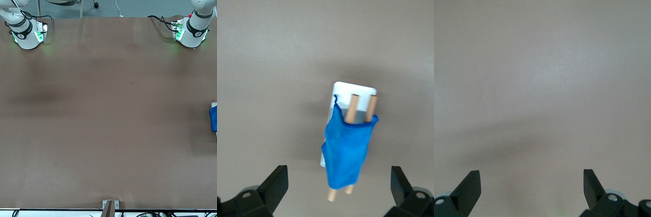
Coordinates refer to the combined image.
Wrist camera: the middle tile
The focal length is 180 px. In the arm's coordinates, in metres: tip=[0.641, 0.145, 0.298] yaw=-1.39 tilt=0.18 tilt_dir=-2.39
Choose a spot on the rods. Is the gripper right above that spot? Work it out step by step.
Rods: at (351, 108)
Going straight down, the gripper lands at: (335, 116)
Offset right in the image ≈ 0.029 m
Offset up in the image ≈ 0.026 m
Image right, in the arm's axes = (cos(yaw), sin(yaw)) = (cos(-1.39), sin(-1.39)) = (0.180, -0.984)
Image up, in the arm's axes = (-sin(yaw), cos(yaw)) = (0.984, 0.180)
Move = offset right × image right + offset up × image up = 0.029 × (0.180, -0.984) + 0.026 × (0.984, 0.180) = (0.031, -0.024) m
Goal = tip + move = (0.641, 0.145) + (0.031, -0.024) = (0.672, 0.121) m
Distance to move = √(0.031² + (-0.024)²) = 0.039 m
Lined up (within 0.02 m)? 0.039 ≥ 0.02, so no
